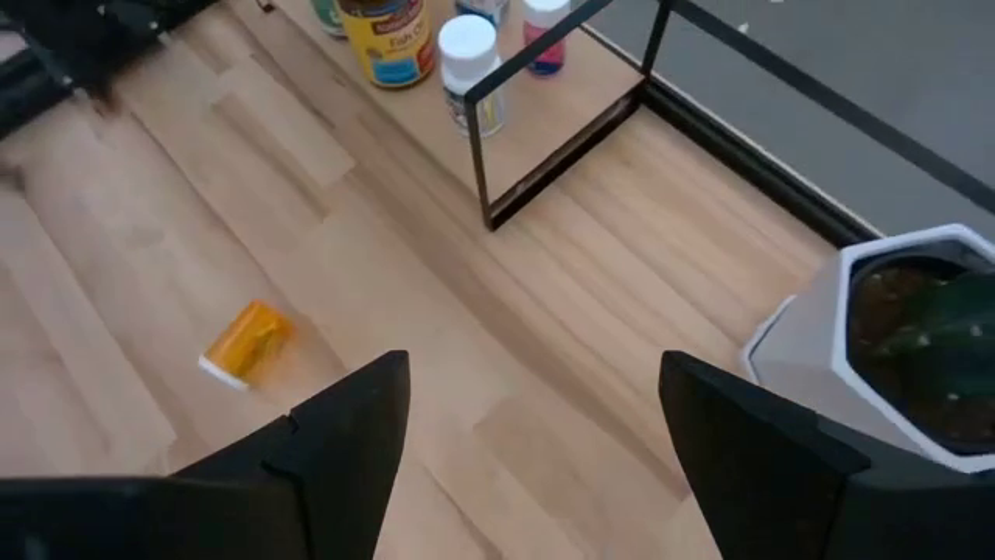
[INFO] Distance (the small orange medicine bottle at (254, 336), the white cylindrical blue-labelled bottle at (468, 36)) (m): 0.295
[INFO] the small orange medicine bottle at (254, 336) longest visible dimension (m): 0.068
[INFO] the small orange medicine bottle at (254, 336) span across (m): 0.037
[INFO] camera depth of the small orange medicine bottle at (254, 336) (m): 0.419
